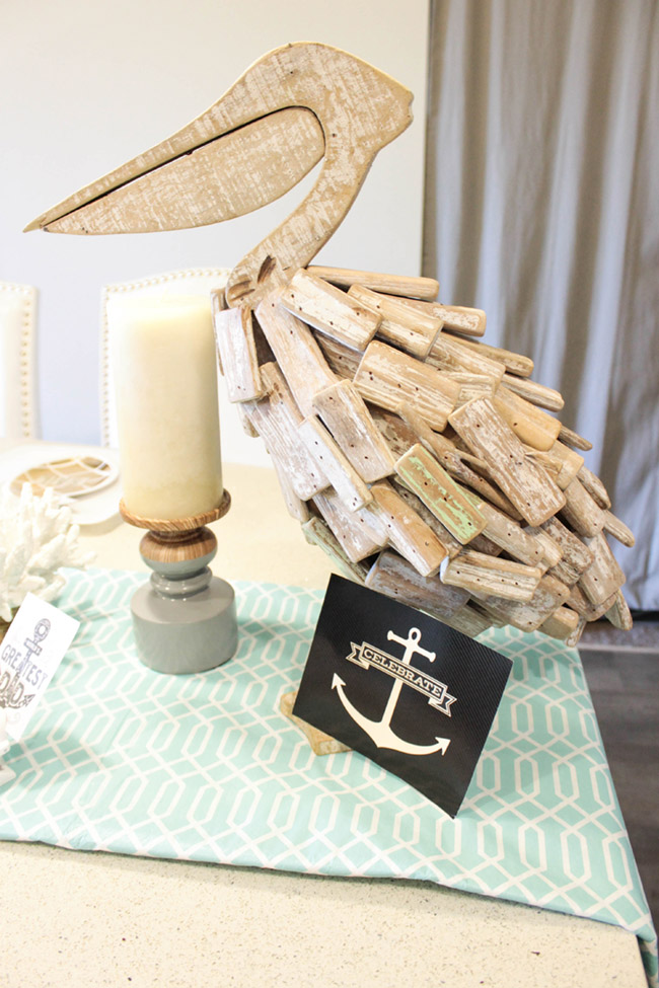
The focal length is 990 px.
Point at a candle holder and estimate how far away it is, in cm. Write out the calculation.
Location: (182, 596)
Opposite edges: (176, 519), (189, 671)
Apparent size = √((189 − 176)² + (671 − 519)²) = 153 px
True size ≈ 12.9 cm
Depth = focal length × true size ÷ apparent size = 990 × 12.9 ÷ 153 = 83.5 cm
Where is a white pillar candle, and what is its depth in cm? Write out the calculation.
Location: (166, 404)
Opposite edges: (156, 297), (174, 518)
Apparent size = √((174 − 156)² + (518 − 297)²) = 222 px
True size ≈ 17.8 cm
Depth = focal length × true size ÷ apparent size = 990 × 17.8 ÷ 222 = 79.4 cm
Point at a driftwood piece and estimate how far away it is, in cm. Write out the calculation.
Location: (195, 171)
Opposite edges: (30, 226), (322, 137)
Apparent size = √((322 − 30)² + (226 − 137)²) = 305 px
True size ≈ 23.0 cm
Depth = focal length × true size ÷ apparent size = 990 × 23.0 ÷ 305 = 74.7 cm
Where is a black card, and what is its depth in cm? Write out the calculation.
Location: (400, 689)
Opposite edges: (321, 614), (476, 760)
Apparent size = √((476 − 321)² + (760 − 614)²) = 213 px
True size ≈ 15.9 cm
Depth = focal length × true size ÷ apparent size = 990 × 15.9 ÷ 213 = 73.9 cm
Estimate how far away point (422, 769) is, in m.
0.726
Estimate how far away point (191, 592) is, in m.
0.855
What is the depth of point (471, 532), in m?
0.697
